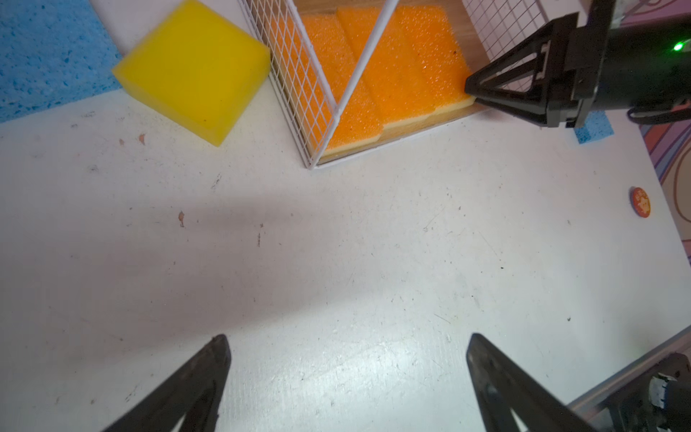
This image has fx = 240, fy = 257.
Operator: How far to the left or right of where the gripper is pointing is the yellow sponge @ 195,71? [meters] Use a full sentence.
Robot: For the fingers to line up with the yellow sponge @ 195,71, the hand should shift 0.111 m left.
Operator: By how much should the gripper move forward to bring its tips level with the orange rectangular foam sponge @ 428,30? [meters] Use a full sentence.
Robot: The remaining forward travel before the fingers are even with the orange rectangular foam sponge @ 428,30 is 0.261 m.
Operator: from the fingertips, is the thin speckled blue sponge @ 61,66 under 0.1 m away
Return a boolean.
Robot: false
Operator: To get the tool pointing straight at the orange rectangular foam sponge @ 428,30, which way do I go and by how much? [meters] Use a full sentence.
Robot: To aim the arm at the orange rectangular foam sponge @ 428,30, jog it 0.093 m right and 0.136 m up.
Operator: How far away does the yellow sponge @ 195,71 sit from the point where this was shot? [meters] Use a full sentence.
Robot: Looking through the camera, the yellow sponge @ 195,71 is about 0.179 m away.
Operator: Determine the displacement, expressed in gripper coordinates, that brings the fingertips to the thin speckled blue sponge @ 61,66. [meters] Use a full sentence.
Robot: In the gripper's own frame, the offset from the fingertips to the thin speckled blue sponge @ 61,66 is 0.191 m left, 0.097 m up and 0.127 m forward.
